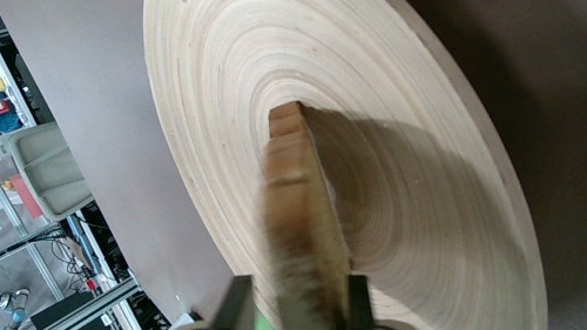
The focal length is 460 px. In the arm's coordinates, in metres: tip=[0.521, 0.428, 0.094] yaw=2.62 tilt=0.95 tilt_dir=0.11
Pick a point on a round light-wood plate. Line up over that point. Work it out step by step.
Round light-wood plate: pixel (267, 15)
Spot straight below the gripper: (422, 204)
Gap right in the picture ~ -0.105 m
Gap up in the picture ~ 0.060 m
Picture right, in the arm's axes = (cos(yaw), sin(yaw)) = (cos(2.62), sin(2.62)) = (-0.867, 0.498)
Picture up, in the arm's axes = (-sin(yaw), cos(yaw)) = (-0.498, -0.867)
Move = gap right * picture right + gap up * picture up = -0.105 * (-0.867, 0.498) + 0.060 * (-0.498, -0.867) = (0.061, -0.104) m
New position = tip + move = (0.521, 0.428) + (0.061, -0.104) = (0.582, 0.324) m
Length of the move = sqrt(0.061**2 + (-0.104)**2) = 0.121 m
Lined up before the move (within 0.02 m)? 0.121 >= 0.02, so no
